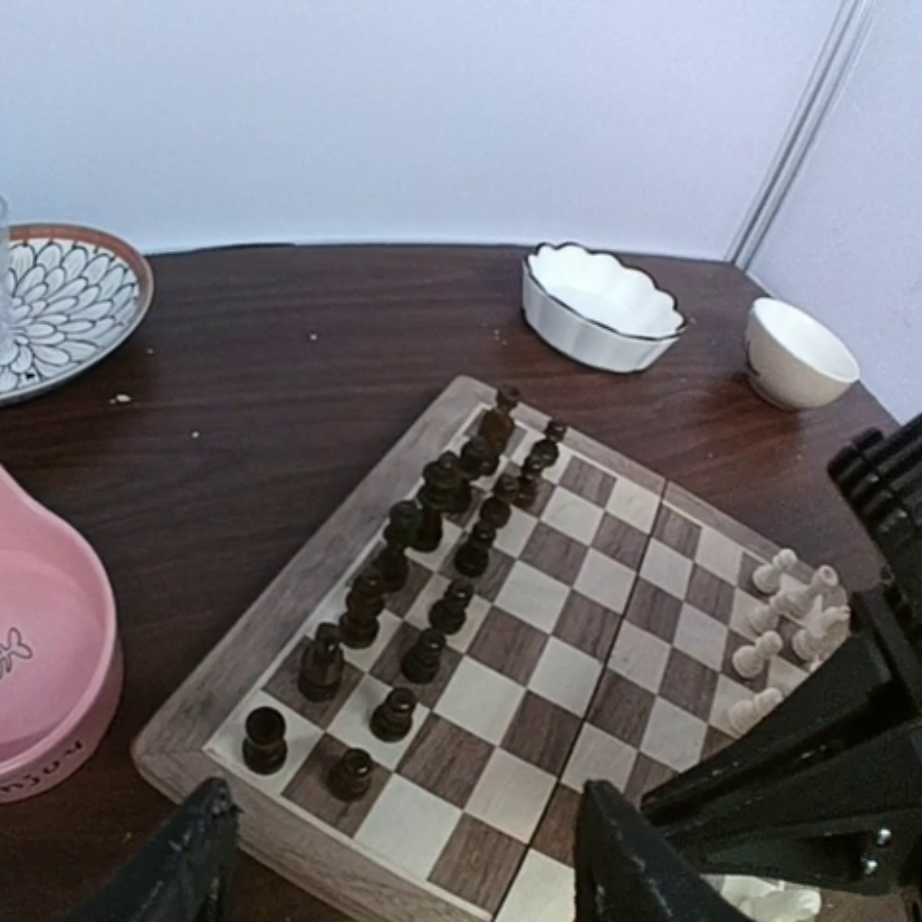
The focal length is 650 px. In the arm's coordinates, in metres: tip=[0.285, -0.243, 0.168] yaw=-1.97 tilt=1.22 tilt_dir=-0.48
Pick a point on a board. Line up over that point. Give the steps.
Board: pixel (586, 663)
Spot straight below the gripper: (315, 915)
Error right in the picture ≈ 0.109 m
Error up in the picture ≈ 0.107 m
Picture right, in the arm's axes = (cos(yaw), sin(yaw)) = (cos(-1.97), sin(-1.97)) = (-0.389, -0.921)
Picture up, in the arm's axes = (-sin(yaw), cos(yaw)) = (0.921, -0.389)
Move = error right × picture right + error up × picture up = 0.109 × (-0.389, -0.921) + 0.107 × (0.921, -0.389) = (0.056, -0.142) m
Target = tip + move = (0.285, -0.243) + (0.056, -0.142) = (0.341, -0.385) m
Length of the move = √(0.056² + (-0.142)²) = 0.153 m
Lined up already (within 0.02 m)? 0.153 ≥ 0.02, so no
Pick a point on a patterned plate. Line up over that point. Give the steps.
Patterned plate: pixel (83, 287)
Spot straight below the gripper: (315, 915)
Error right in the picture ≈ -0.206 m
Error up in the picture ≈ 0.353 m
Picture right, in the arm's axes = (cos(yaw), sin(yaw)) = (cos(-1.97), sin(-1.97)) = (-0.389, -0.921)
Picture up, in the arm's axes = (-sin(yaw), cos(yaw)) = (0.921, -0.389)
Move = error right × picture right + error up × picture up = -0.206 × (-0.389, -0.921) + 0.353 × (0.921, -0.389) = (0.405, 0.052) m
Target = tip + move = (0.285, -0.243) + (0.405, 0.052) = (0.690, -0.191) m
Length of the move = √(0.405² + 0.052²) = 0.408 m
Lined up already (within 0.02 m)? 0.408 ≥ 0.02, so no
